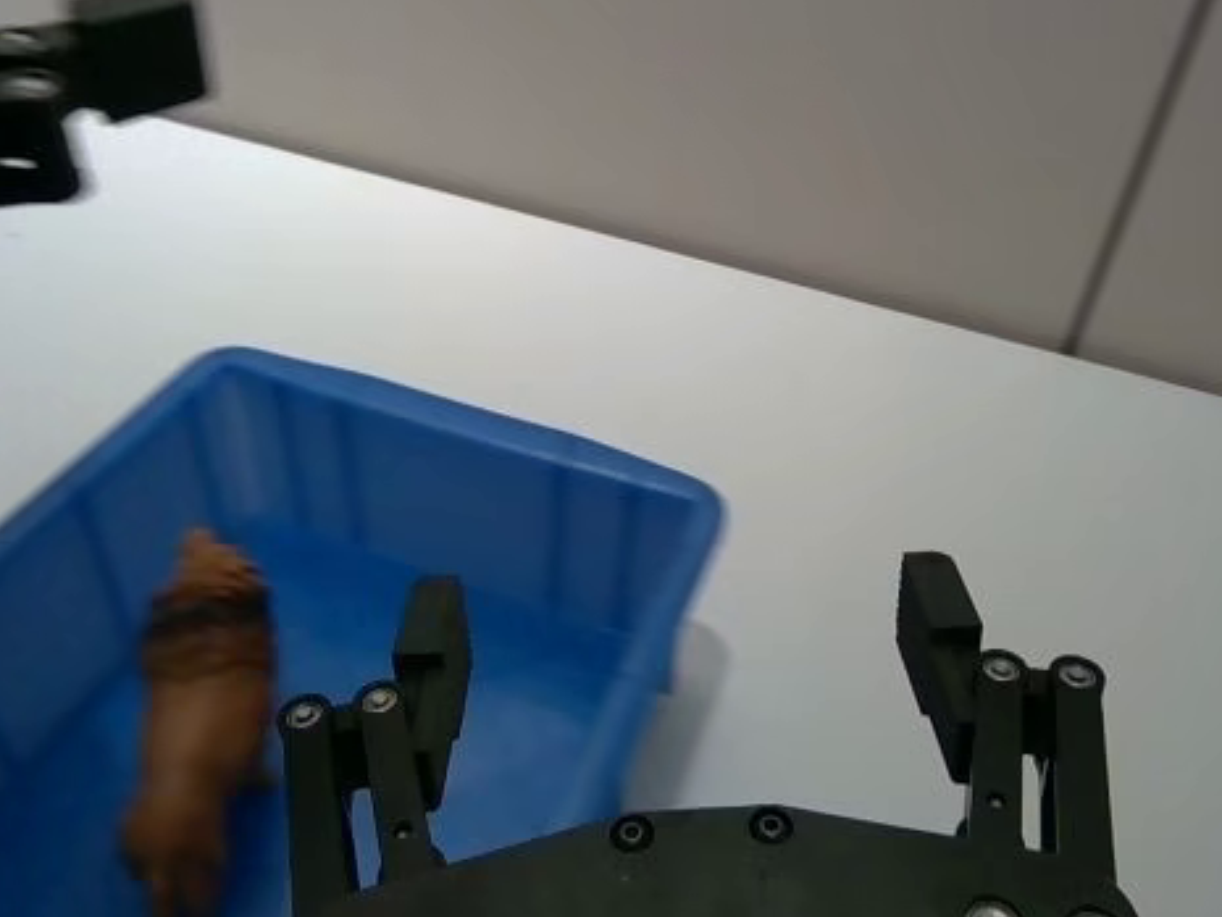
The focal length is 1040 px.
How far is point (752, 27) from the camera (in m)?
0.480
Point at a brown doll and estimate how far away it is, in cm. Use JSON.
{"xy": [211, 642], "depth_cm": 26.0}
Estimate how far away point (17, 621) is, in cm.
27.7
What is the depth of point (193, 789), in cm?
24.2
